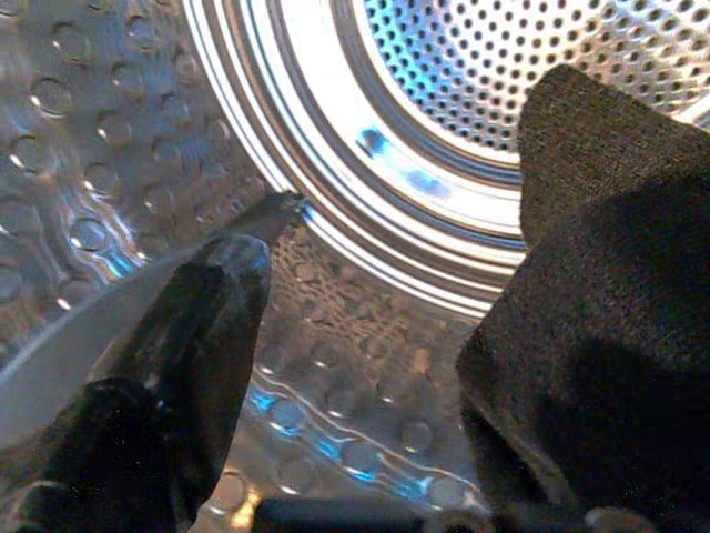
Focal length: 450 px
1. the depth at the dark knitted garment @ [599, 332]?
7.1 cm
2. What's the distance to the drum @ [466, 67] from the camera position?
40.8 cm
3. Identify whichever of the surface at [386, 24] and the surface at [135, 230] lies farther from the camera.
The surface at [386, 24]
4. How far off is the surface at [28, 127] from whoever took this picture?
28.9 cm
